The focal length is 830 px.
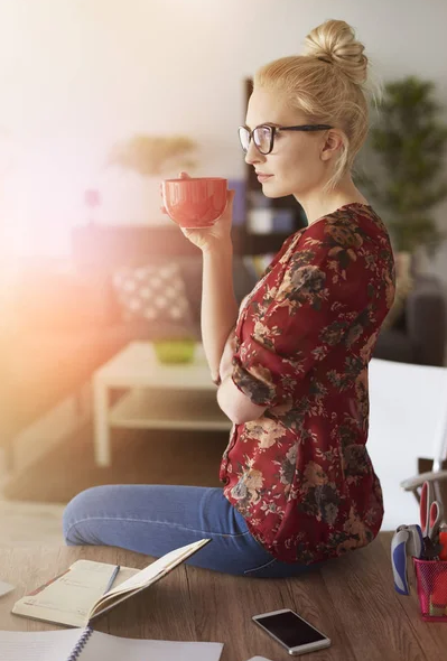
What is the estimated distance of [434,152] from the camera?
244 inches

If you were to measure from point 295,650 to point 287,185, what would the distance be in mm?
673

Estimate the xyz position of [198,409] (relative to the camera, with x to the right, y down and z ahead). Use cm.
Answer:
(-11, 34, 362)

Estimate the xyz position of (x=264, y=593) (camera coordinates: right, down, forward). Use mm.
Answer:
(64, 404, 1279)

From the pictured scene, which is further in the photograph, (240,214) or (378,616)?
(240,214)

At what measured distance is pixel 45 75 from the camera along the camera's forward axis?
20.3 ft

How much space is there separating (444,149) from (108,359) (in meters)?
3.35

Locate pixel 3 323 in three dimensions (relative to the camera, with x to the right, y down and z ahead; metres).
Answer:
(-1.06, -0.04, 4.01)

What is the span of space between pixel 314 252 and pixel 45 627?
63cm

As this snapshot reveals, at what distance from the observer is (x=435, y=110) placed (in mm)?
6192

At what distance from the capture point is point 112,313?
4.82 m

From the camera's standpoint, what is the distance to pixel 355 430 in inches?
50.3

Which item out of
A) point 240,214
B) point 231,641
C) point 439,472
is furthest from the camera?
point 240,214

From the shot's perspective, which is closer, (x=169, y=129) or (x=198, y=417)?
(x=198, y=417)

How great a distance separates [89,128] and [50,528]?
409 centimetres

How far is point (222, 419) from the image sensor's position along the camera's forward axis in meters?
3.48

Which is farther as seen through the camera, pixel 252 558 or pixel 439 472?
pixel 439 472

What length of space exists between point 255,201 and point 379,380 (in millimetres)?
4232

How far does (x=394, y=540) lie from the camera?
1208mm

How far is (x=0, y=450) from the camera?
3697 mm

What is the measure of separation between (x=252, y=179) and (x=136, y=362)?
9.24ft

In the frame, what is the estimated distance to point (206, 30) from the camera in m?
6.20

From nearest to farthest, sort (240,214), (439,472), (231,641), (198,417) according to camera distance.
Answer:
1. (231,641)
2. (439,472)
3. (198,417)
4. (240,214)
